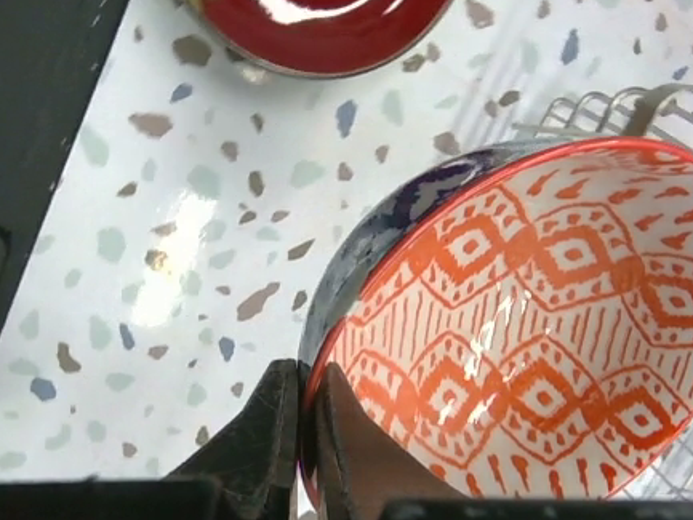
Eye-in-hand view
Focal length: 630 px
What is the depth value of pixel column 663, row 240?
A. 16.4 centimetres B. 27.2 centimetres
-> A. 16.4 centimetres
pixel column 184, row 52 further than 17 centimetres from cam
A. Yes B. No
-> A. Yes
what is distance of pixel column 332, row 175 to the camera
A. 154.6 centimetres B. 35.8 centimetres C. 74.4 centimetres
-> B. 35.8 centimetres
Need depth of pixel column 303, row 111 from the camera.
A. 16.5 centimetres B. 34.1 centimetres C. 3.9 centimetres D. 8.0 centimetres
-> B. 34.1 centimetres
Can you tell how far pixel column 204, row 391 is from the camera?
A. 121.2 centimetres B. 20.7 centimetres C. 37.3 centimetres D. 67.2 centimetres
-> C. 37.3 centimetres
